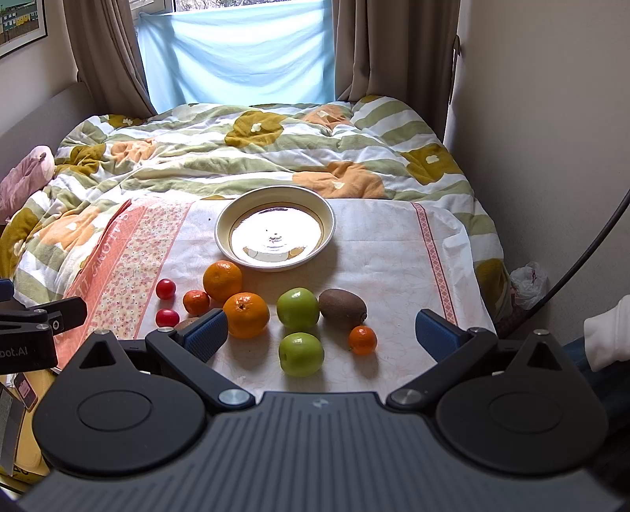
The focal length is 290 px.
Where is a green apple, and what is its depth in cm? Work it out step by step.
Position in the image: (300, 351)
Opposite edges: (278, 354), (324, 354)
Apparent size = 324 - 278 = 46 px
True size ≈ 5.2 cm
Depth = focal length * true size / apparent size = 290 * 5.2 / 46 = 32.8 cm
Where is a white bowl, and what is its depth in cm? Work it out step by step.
Position in the image: (298, 217)
Opposite edges: (215, 240), (335, 216)
Apparent size = sqrt((335 - 215)^2 + (240 - 216)^2) = 122 px
True size ≈ 20.2 cm
Depth = focal length * true size / apparent size = 290 * 20.2 / 122 = 48.0 cm
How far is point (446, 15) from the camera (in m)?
1.020
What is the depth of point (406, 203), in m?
0.579
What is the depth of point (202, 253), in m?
0.482
